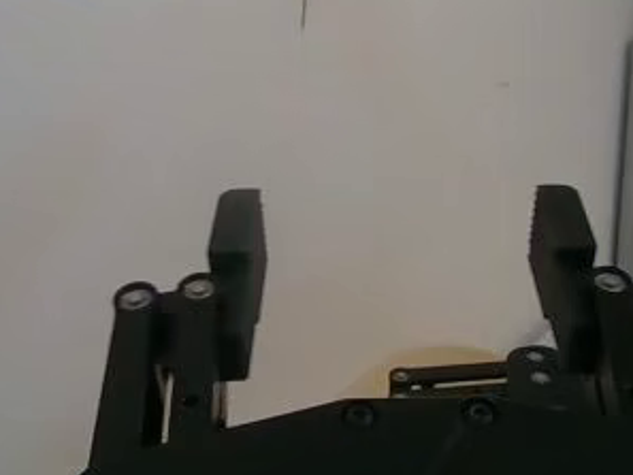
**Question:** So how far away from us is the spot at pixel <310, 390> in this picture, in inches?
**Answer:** ~20.4 inches

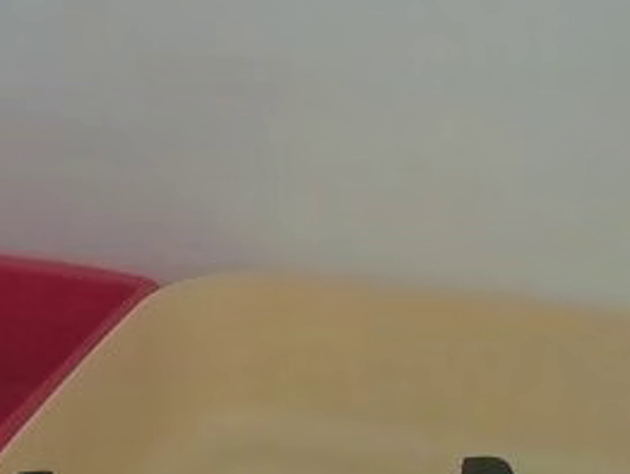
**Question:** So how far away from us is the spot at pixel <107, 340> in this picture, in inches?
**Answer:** ~14.3 inches

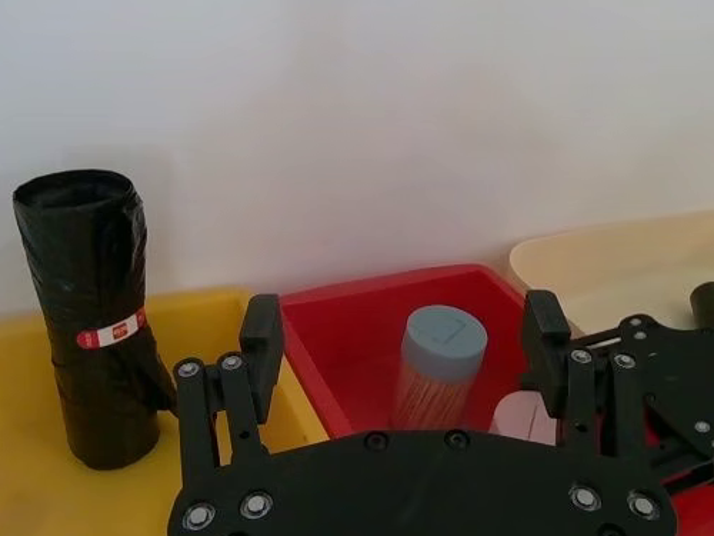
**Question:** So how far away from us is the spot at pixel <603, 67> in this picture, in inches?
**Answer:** ~16.9 inches

